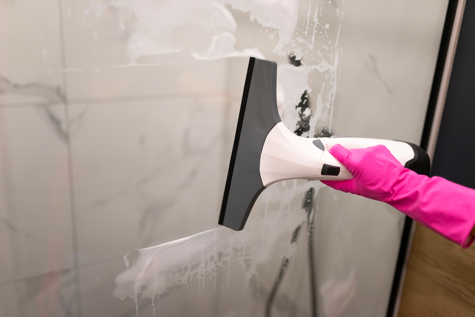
The squeegee is approximately 11 inches in width.
The estimate for the length of the black rubber squeegee blade is 11 inches.
From one end to the other, the white plastic body is roughly 10 inches.
The direct distance between the black rubber squeegee blade at <249, 142> and the white plastic body at <310, 158> works out to 4 inches.
